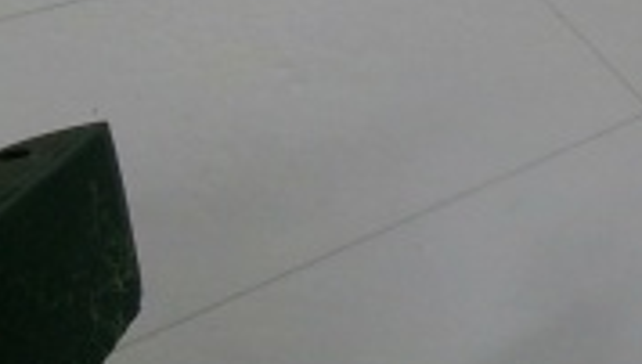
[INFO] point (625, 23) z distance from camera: 22 cm
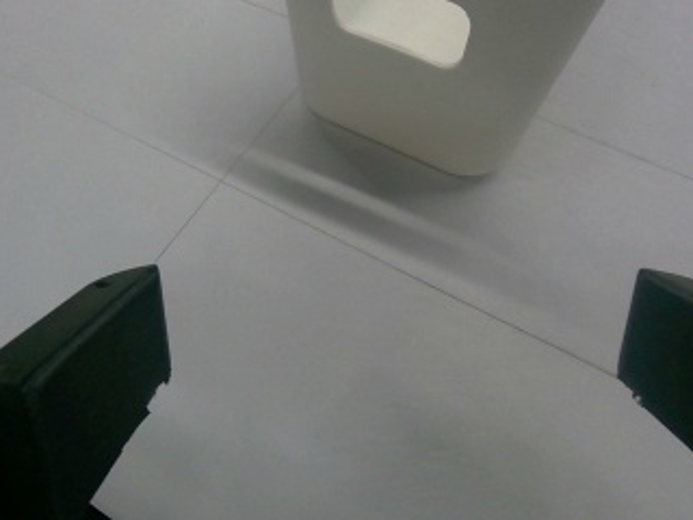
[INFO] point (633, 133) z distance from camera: 20 cm
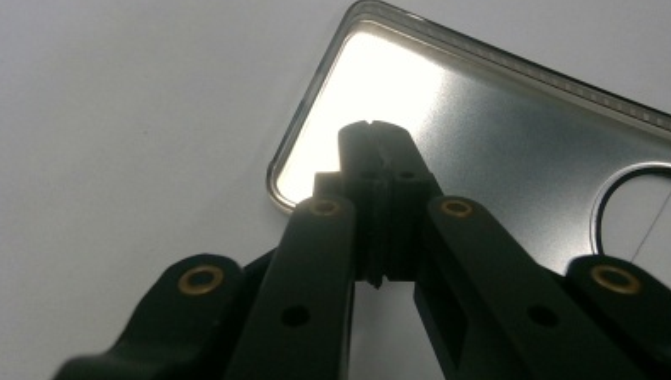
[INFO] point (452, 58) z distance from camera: 13 cm
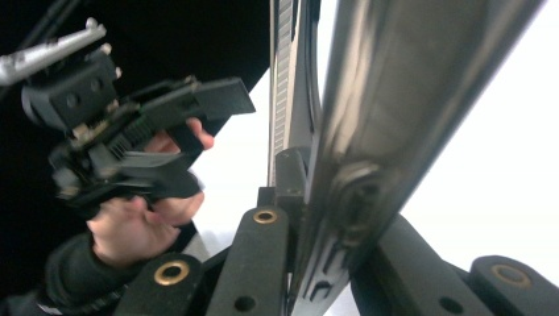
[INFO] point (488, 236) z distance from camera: 17 cm
